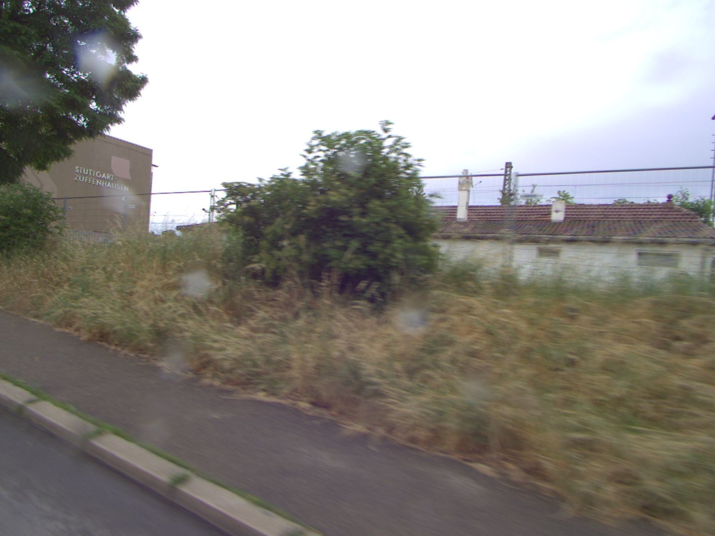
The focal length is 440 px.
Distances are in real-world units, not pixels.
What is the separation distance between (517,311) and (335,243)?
8.47 feet

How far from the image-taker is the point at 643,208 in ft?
72.6

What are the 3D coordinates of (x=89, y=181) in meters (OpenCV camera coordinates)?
(-22.84, -7.13, 36.40)

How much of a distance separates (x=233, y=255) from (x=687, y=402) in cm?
640

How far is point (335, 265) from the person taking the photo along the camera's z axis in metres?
6.07

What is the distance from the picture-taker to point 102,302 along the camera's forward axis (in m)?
6.35

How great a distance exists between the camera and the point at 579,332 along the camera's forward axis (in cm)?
500

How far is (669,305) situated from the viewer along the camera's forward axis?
200 inches

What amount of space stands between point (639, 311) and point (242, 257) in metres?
5.70

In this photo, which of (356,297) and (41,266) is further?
(41,266)

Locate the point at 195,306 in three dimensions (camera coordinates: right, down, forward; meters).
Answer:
(-2.61, 0.59, 6.92)

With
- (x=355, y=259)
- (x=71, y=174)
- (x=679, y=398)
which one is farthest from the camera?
(x=71, y=174)

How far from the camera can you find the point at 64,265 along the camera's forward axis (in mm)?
8405

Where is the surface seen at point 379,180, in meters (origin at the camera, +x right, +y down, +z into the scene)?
(0.32, -1.29, 6.83)

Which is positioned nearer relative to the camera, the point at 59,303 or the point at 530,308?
the point at 530,308

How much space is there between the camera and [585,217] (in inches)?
884

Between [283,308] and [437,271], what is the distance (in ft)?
7.67

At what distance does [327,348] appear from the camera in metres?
4.83

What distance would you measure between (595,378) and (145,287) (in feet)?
22.4

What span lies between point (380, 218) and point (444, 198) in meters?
1.42

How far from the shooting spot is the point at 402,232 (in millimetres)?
6399

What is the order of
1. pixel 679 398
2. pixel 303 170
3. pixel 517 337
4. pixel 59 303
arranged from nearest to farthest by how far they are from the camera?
pixel 679 398, pixel 517 337, pixel 303 170, pixel 59 303

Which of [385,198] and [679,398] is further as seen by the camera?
[385,198]
